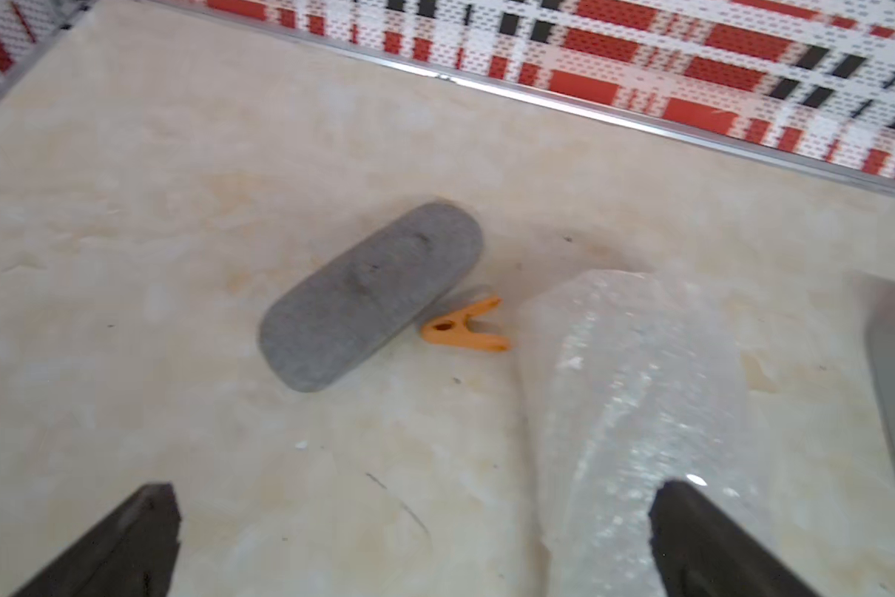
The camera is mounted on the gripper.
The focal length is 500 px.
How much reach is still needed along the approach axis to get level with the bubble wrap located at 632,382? 0.122 metres ahead.
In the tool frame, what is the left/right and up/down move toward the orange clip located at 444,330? It's 0.023 metres right and 0.115 metres down in the gripper's frame.
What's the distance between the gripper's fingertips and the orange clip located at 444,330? It's 0.233 metres.
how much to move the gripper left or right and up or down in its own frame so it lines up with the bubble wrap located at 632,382 You'd move 0.108 metres right and 0.083 metres down.
